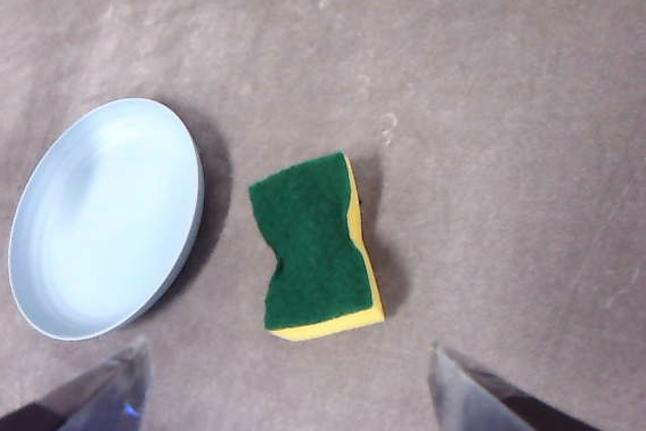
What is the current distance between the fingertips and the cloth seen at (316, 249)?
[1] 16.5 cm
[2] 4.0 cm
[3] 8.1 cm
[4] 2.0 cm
1
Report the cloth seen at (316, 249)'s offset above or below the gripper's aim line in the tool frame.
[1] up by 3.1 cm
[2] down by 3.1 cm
2
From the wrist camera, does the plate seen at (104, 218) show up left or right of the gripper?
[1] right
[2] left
2
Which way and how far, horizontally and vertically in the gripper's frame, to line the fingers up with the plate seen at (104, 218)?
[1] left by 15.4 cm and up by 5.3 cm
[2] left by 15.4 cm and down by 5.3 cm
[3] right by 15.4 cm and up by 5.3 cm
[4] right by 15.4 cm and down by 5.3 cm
2
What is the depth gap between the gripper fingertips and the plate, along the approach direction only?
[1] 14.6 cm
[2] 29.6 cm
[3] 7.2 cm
2
